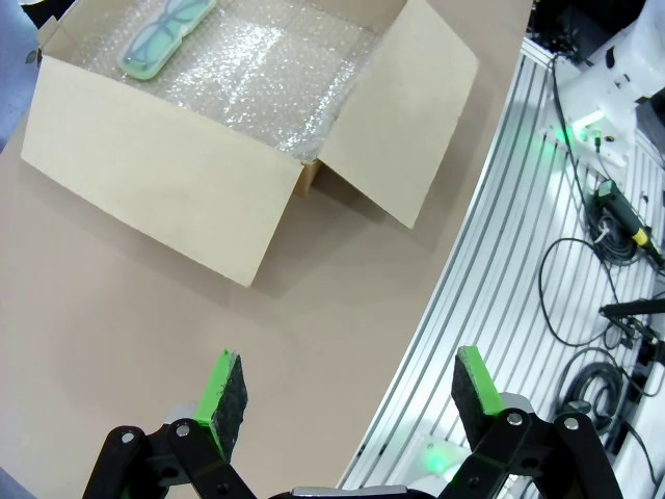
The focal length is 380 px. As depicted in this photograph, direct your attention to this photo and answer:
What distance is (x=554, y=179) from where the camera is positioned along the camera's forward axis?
63.6cm

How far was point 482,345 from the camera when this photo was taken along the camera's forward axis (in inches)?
22.22

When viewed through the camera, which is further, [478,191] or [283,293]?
[478,191]

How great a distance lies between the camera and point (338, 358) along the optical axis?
38.5cm

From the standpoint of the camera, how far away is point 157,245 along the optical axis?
1.238ft

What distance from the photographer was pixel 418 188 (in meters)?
0.359

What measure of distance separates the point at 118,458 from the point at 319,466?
1.106ft

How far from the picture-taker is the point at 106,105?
1.003ft

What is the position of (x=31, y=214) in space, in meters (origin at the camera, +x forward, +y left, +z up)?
(0.360, 0.373, 0.050)

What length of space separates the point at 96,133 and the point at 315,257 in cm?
26.7

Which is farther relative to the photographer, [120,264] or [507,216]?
[507,216]

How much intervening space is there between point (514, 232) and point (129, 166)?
590 mm

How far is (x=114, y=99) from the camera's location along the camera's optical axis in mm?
303

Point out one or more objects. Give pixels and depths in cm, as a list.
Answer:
- box (177, 187): 32.5 cm
- bubble wrap (260, 73): 41.1 cm
- mint-green case (166, 35): 38.0 cm

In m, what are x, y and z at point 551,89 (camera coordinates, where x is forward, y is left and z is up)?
(0.672, -0.480, 0.362)

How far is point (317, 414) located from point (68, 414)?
29.5 cm

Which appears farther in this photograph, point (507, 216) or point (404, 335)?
point (507, 216)

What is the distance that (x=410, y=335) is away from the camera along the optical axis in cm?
39.8
